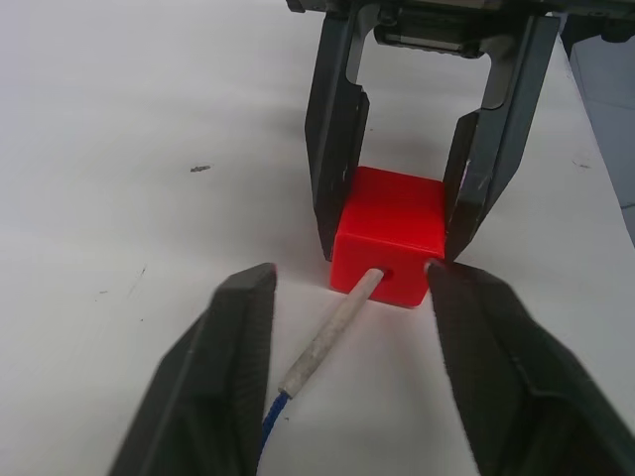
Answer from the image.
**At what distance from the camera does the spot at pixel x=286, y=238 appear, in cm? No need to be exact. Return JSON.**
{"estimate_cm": 13}

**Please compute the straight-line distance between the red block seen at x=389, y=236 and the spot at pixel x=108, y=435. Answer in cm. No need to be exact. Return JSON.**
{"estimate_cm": 9}

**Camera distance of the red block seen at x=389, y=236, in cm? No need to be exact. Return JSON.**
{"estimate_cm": 10}

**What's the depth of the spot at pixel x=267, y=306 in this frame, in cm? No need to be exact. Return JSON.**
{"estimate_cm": 8}

